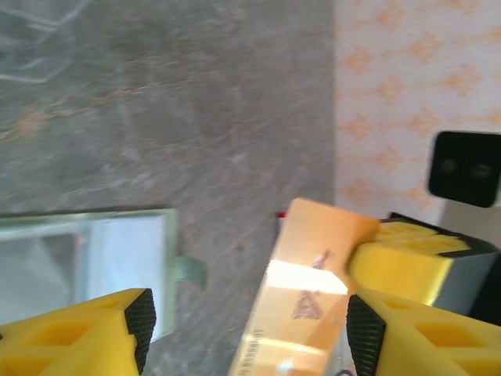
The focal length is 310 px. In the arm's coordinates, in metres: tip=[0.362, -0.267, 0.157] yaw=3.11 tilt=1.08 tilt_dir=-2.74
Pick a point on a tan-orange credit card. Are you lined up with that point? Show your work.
Tan-orange credit card: pixel (296, 320)
Going straight down, the gripper lands at: (28, 244)
Offset right in the image ≈ 0.041 m
Offset up in the image ≈ -0.025 m
Image right, in the arm's axes = (cos(yaw), sin(yaw)) = (cos(3.11), sin(3.11)) = (-1.000, 0.032)
Image up, in the arm's axes = (-sin(yaw), cos(yaw)) = (-0.032, -1.000)
Move = offset right × image right + offset up × image up = 0.041 × (-1.000, 0.032) + (-0.025) × (-0.032, -1.000) = (-0.040, 0.026) m
New position = tip + move = (0.362, -0.267) + (-0.040, 0.026) = (0.322, -0.241) m
Distance to move = √((-0.040)² + 0.026²) = 0.048 m
Lined up (within 0.02 m)? 0.048 ≥ 0.02, so no
